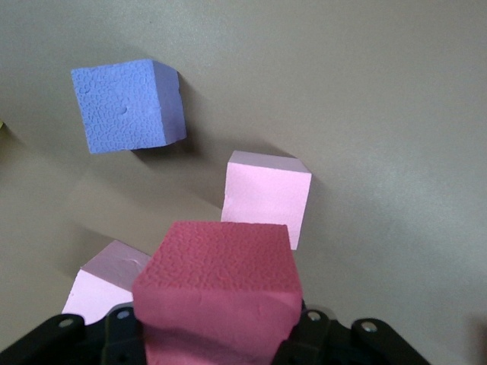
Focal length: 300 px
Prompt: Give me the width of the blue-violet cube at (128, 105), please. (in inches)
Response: 3.1 in

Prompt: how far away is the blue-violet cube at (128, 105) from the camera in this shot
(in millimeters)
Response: 204 mm

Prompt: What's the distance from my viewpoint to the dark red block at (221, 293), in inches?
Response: 3.9 in

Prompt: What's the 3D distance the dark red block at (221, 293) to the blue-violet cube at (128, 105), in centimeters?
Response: 15.8 cm

